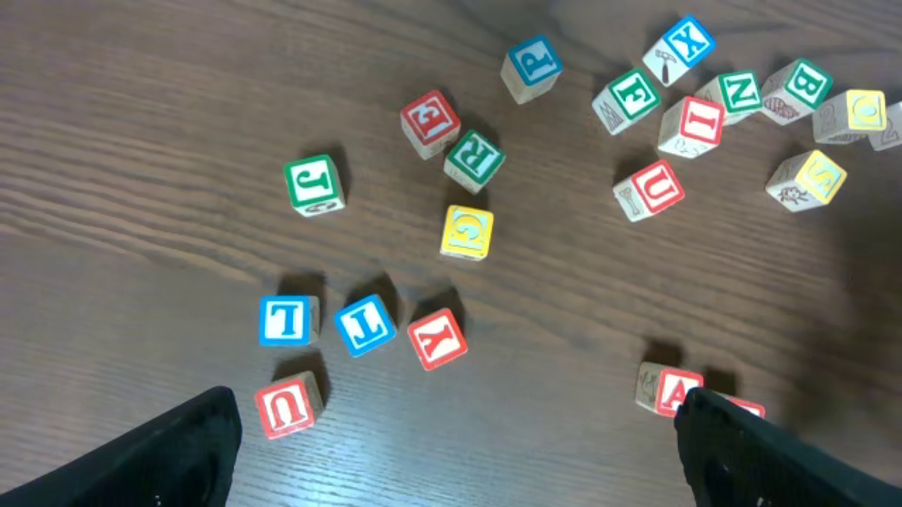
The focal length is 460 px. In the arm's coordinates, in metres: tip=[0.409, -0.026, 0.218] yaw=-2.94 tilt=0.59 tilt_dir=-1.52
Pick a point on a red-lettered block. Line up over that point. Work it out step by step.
Red-lettered block: pixel (437, 337)
Spot straight below the gripper: (421, 345)
Gap right in the image: about 0.010 m
Gap up in the image: about 0.006 m
Image right, in the arm's axes = (cos(yaw), sin(yaw)) = (cos(-2.94), sin(-2.94)) = (-0.980, -0.200)
Image up, in the arm's axes = (-sin(yaw), cos(yaw)) = (0.200, -0.980)
Move = gap right * image right + gap up * image up = 0.010 * (-0.980, -0.200) + 0.006 * (0.200, -0.980) = (-0.009, -0.008) m
Goal = tip + move = (0.409, -0.026) + (-0.009, -0.008) = (0.400, -0.034) m
Distance to move = sqrt((-0.009)^2 + (-0.008)^2) = 0.012 m
Lined up before moving (within 0.02 m)? 0.012 < 0.02, so yes
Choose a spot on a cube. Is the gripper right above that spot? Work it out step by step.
Cube: pixel (809, 176)
Spot straight below the gripper: (421, 345)
Gap right in the image: about 0.268 m
Gap up in the image: about 0.116 m
Image right, in the arm's axes = (cos(yaw), sin(yaw)) = (cos(-2.94), sin(-2.94)) = (-0.980, -0.200)
Image up, in the arm's axes = (-sin(yaw), cos(yaw)) = (0.200, -0.980)
Move = gap right * image right + gap up * image up = 0.268 * (-0.980, -0.200) + 0.116 * (0.200, -0.980) = (-0.239, -0.167) m
Goal = tip + move = (0.409, -0.026) + (-0.239, -0.167) = (0.170, -0.193) m
Distance to move = sqrt((-0.239)^2 + (-0.167)^2) = 0.292 m
Lined up (within 0.02 m)? 0.292 >= 0.02, so no
